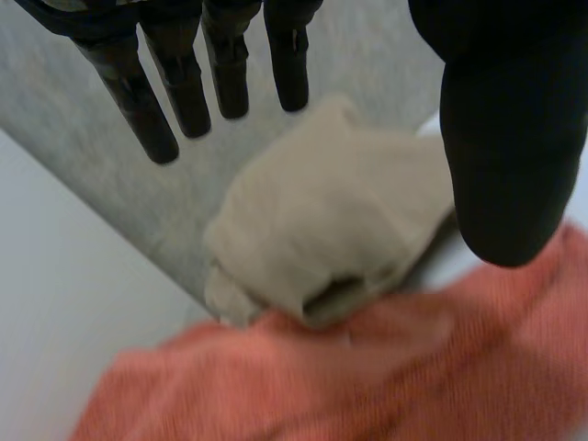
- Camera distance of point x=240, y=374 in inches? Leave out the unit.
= 8
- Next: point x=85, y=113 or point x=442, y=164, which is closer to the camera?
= point x=442, y=164
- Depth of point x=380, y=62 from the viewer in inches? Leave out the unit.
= 20
